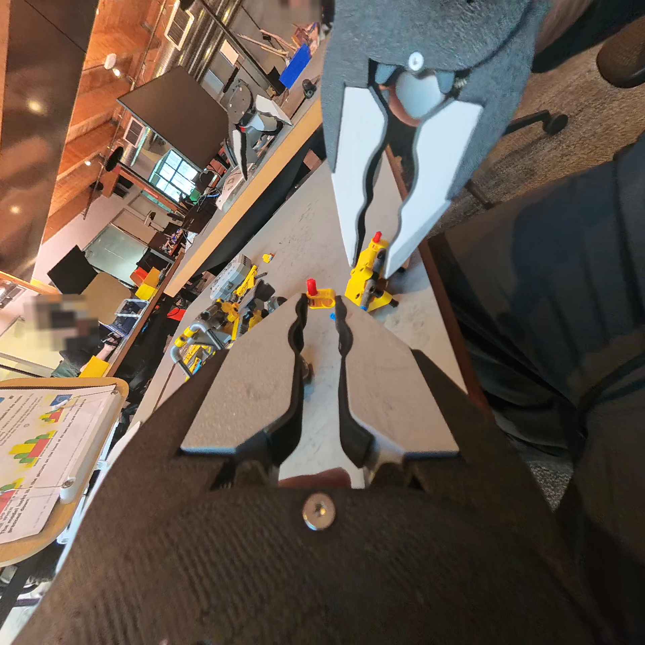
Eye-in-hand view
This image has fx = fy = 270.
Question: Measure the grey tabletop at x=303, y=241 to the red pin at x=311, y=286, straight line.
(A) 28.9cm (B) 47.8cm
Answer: (A)

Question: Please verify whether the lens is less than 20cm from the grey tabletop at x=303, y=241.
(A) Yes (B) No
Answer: (B)

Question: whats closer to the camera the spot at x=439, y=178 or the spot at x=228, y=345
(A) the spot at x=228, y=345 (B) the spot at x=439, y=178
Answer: (B)

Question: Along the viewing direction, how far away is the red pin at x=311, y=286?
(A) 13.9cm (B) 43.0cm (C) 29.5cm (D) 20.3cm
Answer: (A)

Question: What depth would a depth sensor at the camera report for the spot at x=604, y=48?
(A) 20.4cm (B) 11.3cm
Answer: (A)

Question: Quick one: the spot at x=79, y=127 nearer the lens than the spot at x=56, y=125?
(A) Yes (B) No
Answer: (B)

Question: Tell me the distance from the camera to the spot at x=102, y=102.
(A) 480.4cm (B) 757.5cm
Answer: (A)

